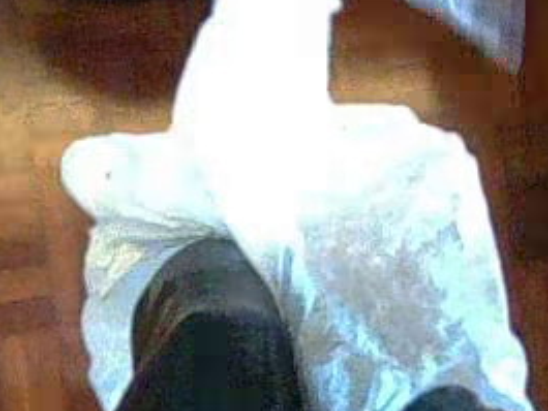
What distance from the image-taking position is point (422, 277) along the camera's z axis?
0.073 metres

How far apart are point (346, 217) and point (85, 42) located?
61.8 cm

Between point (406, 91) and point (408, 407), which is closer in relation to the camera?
point (408, 407)

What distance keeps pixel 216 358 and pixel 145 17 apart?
63.4 centimetres

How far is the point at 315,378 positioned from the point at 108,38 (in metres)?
0.632

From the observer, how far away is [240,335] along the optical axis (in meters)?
0.066

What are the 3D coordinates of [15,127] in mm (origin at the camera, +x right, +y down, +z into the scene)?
(-206, -63, 659)

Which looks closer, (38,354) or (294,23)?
(294,23)

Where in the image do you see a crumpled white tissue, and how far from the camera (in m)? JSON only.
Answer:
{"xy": [313, 122], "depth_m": 0.092}

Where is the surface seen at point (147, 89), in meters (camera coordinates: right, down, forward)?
(-0.102, -0.093, 0.667)

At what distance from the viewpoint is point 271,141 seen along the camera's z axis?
9.0cm

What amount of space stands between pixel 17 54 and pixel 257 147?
2.022 feet

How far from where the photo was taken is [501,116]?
69.0cm

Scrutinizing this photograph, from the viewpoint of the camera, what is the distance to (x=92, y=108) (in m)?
0.664

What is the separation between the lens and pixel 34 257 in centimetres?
65.7

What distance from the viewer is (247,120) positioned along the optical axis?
0.304 feet

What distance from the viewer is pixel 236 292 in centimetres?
7.8

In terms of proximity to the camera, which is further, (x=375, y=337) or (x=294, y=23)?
(x=294, y=23)
